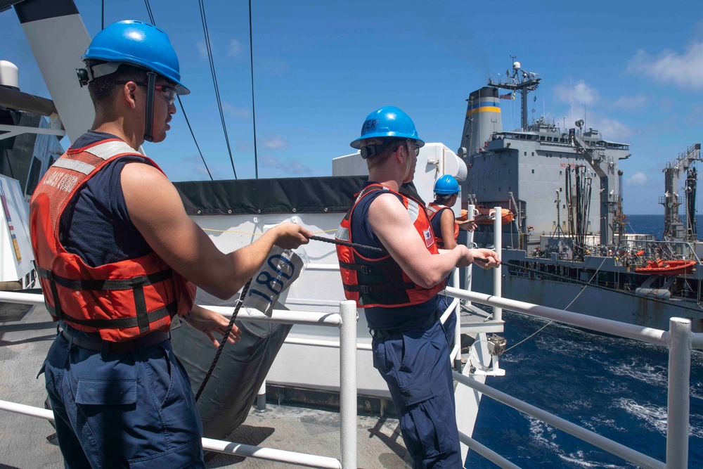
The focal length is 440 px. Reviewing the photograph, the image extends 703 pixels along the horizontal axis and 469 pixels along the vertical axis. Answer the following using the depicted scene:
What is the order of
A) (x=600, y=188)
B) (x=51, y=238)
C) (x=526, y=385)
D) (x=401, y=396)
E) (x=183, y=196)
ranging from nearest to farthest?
(x=51, y=238), (x=401, y=396), (x=183, y=196), (x=526, y=385), (x=600, y=188)

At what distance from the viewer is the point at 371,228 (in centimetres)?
196

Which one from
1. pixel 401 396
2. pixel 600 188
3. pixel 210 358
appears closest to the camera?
pixel 401 396

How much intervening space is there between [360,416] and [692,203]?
31.1 meters

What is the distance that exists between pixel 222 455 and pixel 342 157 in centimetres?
412

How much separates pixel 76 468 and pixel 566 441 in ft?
43.3

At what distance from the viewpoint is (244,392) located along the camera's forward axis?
2809mm

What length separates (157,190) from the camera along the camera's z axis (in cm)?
113

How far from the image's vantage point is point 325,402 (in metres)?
4.47

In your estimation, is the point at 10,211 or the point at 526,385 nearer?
the point at 10,211

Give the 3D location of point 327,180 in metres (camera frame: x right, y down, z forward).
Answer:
(-0.25, -0.57, 4.64)

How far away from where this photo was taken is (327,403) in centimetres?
446

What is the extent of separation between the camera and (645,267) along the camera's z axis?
839 inches

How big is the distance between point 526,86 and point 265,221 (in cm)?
4254

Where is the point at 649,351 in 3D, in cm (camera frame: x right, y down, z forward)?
(1347, 530, 2006)

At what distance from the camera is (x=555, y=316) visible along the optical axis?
6.25 ft

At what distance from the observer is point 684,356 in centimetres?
139

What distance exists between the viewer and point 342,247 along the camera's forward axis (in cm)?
218

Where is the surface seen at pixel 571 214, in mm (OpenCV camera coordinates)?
(14050, -1255, 28344)

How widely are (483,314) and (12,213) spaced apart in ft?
24.4

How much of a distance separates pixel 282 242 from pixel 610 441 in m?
1.50

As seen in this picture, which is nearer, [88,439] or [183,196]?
[88,439]

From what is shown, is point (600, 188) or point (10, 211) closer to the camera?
point (10, 211)
